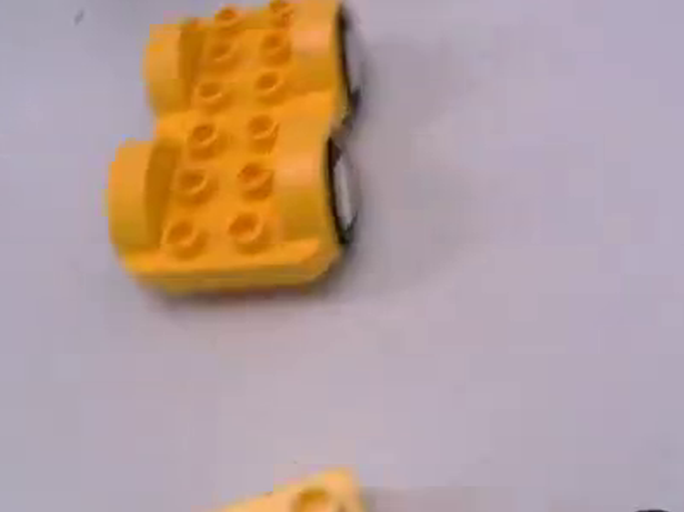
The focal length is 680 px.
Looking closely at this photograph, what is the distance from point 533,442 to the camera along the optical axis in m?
0.144

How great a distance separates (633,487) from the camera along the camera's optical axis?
135 mm

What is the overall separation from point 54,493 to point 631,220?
0.158 metres

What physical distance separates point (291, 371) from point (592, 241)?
0.264ft

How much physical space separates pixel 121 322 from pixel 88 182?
0.193 feet

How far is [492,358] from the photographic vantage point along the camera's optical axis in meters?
0.157

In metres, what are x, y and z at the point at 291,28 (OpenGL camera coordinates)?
(-0.014, 0.063, -0.190)

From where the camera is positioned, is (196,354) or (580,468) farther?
(196,354)

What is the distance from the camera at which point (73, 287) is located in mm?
195

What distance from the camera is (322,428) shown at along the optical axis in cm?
15.5

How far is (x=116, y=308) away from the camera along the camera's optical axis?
18.8 centimetres

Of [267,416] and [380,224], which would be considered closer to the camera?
[267,416]

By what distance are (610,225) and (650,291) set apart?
2.0cm

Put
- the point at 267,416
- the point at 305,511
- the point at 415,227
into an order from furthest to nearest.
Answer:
the point at 415,227 → the point at 267,416 → the point at 305,511

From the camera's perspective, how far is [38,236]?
0.211 metres

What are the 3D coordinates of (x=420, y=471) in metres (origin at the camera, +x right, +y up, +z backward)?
(0.017, -0.047, -0.145)

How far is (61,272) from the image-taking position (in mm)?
200

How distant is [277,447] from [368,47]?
136mm

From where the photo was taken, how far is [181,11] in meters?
0.263

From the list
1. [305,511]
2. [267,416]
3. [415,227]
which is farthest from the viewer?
[415,227]

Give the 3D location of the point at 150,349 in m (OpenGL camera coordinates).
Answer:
(-0.052, -0.025, -0.177)

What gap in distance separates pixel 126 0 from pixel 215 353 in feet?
0.569
